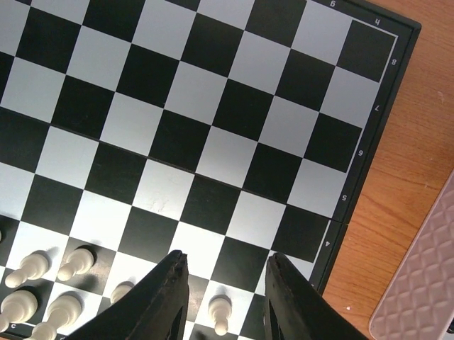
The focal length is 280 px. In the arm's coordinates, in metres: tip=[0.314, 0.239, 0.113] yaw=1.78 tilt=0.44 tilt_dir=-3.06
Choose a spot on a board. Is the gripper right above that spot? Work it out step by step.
Board: at (210, 129)
Where the gripper would land: (223, 212)
Gap right in the picture ≈ -0.008 m
Gap up in the picture ≈ 0.053 m
Picture right, in the arm's axes = (cos(yaw), sin(yaw)) = (cos(1.78), sin(1.78)) = (-0.208, 0.978)
Picture up, in the arm's axes = (-sin(yaw), cos(yaw)) = (-0.978, -0.208)
Move = gap right × picture right + gap up × picture up = -0.008 × (-0.208, 0.978) + 0.053 × (-0.978, -0.208) = (-0.050, -0.019) m
Target = tip + move = (0.314, 0.239) + (-0.050, -0.019) = (0.264, 0.220) m
Distance to move = √((-0.050)² + (-0.019)²) = 0.053 m
Lined up (within 0.02 m)? 0.053 ≥ 0.02, so no
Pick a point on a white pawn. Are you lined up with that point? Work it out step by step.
White pawn: at (79, 261)
Where the gripper would land: (223, 212)
Gap right in the picture ≈ -0.089 m
Gap up in the picture ≈ -0.027 m
Picture right, in the arm's axes = (cos(yaw), sin(yaw)) = (cos(1.78), sin(1.78)) = (-0.208, 0.978)
Picture up, in the arm's axes = (-sin(yaw), cos(yaw)) = (-0.978, -0.208)
Move = gap right × picture right + gap up × picture up = -0.089 × (-0.208, 0.978) + (-0.027) × (-0.978, -0.208) = (0.045, -0.081) m
Target = tip + move = (0.314, 0.239) + (0.045, -0.081) = (0.359, 0.158) m
Distance to move = √(0.045² + (-0.081)²) = 0.093 m
Lined up (within 0.02 m)? 0.093 ≥ 0.02, so no
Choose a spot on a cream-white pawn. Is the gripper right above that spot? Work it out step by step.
Cream-white pawn: at (19, 306)
Where the gripper would land: (223, 212)
Gap right in the picture ≈ -0.126 m
Gap up in the picture ≈ -0.054 m
Picture right, in the arm's axes = (cos(yaw), sin(yaw)) = (cos(1.78), sin(1.78)) = (-0.208, 0.978)
Picture up, in the arm's axes = (-sin(yaw), cos(yaw)) = (-0.978, -0.208)
Move = gap right × picture right + gap up × picture up = -0.126 × (-0.208, 0.978) + (-0.054) × (-0.978, -0.208) = (0.079, -0.112) m
Target = tip + move = (0.314, 0.239) + (0.079, -0.112) = (0.393, 0.127) m
Distance to move = √(0.079² + (-0.112)²) = 0.137 m
Lined up (within 0.02 m)? 0.137 ≥ 0.02, so no
